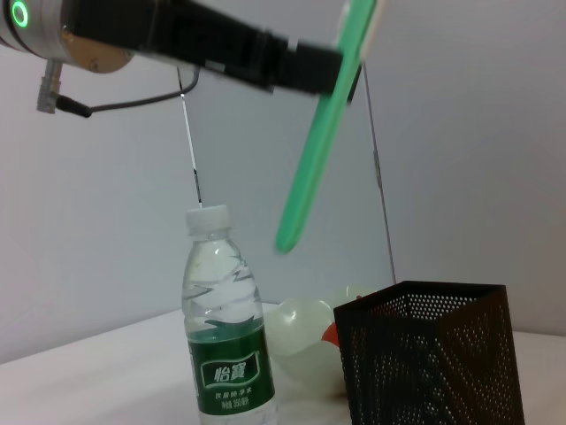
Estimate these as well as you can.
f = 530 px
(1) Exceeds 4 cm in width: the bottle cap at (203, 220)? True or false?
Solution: False
